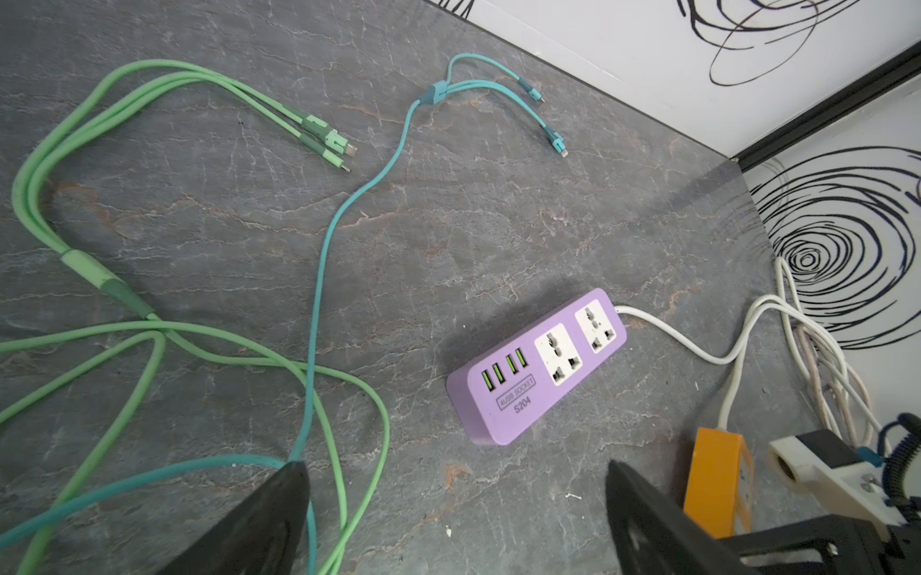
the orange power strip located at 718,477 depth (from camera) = 0.258m.
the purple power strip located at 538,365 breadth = 0.050m.
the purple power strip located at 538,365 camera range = 0.225m.
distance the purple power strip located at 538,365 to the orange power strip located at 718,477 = 0.182m.
